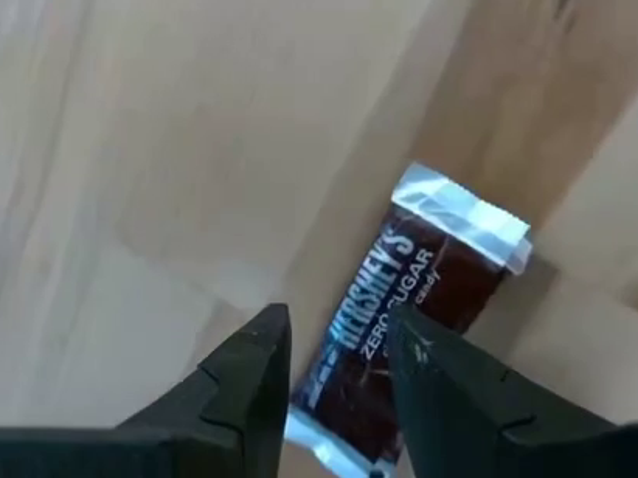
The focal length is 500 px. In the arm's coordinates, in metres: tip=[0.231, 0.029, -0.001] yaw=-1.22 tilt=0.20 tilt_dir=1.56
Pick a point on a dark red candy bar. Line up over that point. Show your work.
Dark red candy bar: pixel (452, 245)
Where the gripper would land: (349, 313)
Gap right in the picture ~ 0.022 m
Gap up in the picture ~ 0.019 m
Picture right, in the arm's axes = (cos(yaw), sin(yaw)) = (cos(-1.22), sin(-1.22)) = (0.344, -0.939)
Picture up, in the arm's axes = (-sin(yaw), cos(yaw)) = (0.939, 0.344)
Move = gap right * picture right + gap up * picture up = 0.022 * (0.344, -0.939) + 0.019 * (0.939, 0.344) = (0.025, -0.014) m
New position = tip + move = (0.231, 0.029) + (0.025, -0.014) = (0.256, 0.015) m
Distance to move = sqrt(0.025**2 + (-0.014)**2) = 0.029 m
Lined up before the move (within 0.02 m)? 0.029 >= 0.02, so no
